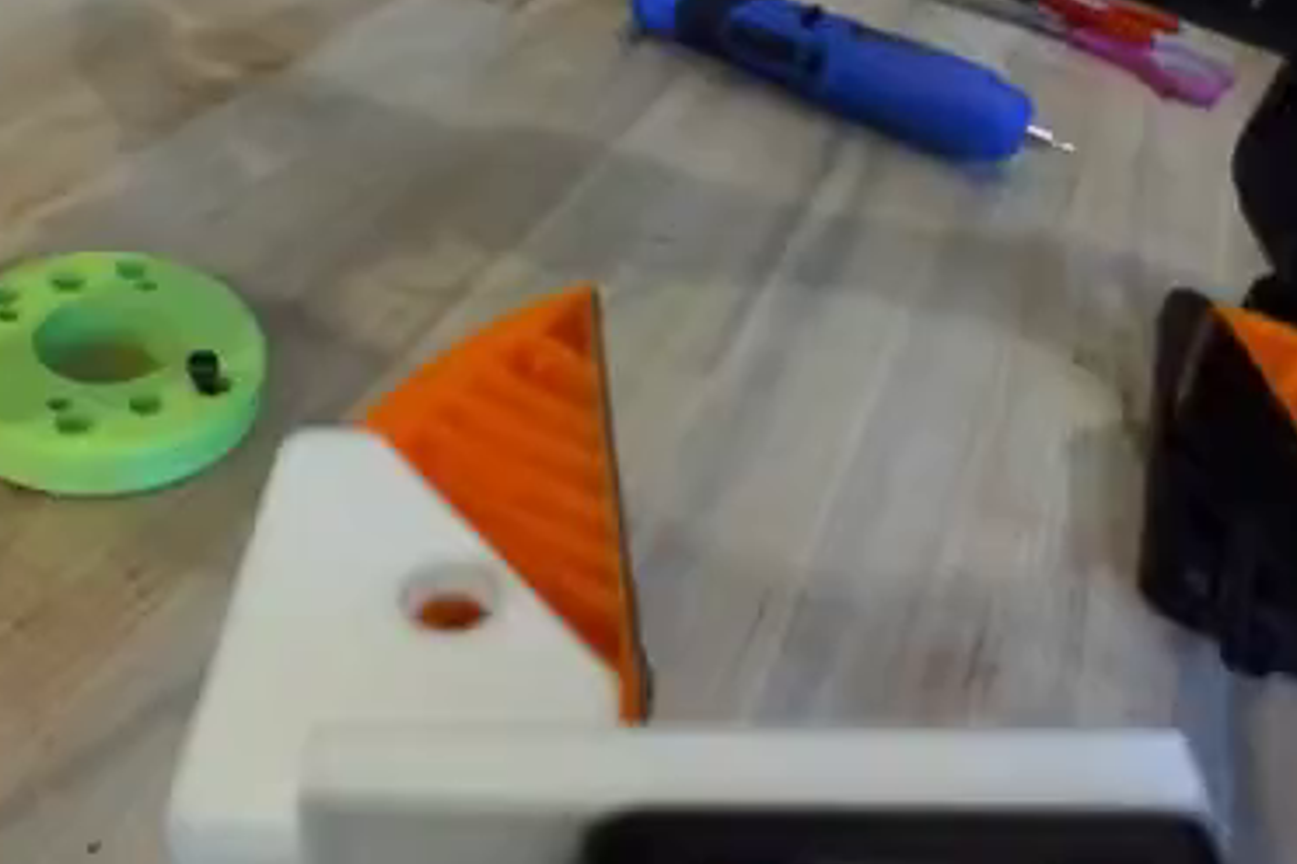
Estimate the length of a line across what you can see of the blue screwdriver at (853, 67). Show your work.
Physical size ≈ 4.3 cm
Opposite edges: (835, 113), (869, 29)
Size in the image = √((869 - 835)² + (113 - 29)²) = 91 px
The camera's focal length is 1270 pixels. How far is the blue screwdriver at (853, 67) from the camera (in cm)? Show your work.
Distance from the camera = focal length × physical size / size in the image = 1270 × 4.3 / 91 = 60.0 cm
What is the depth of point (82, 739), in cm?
28.8
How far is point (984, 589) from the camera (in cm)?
39.3
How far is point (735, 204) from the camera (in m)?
0.543
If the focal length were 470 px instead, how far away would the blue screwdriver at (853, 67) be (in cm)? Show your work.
Distance from the camera = focal length × physical size / size in the image = 470 × 4.3 / 91 = 22.2 cm
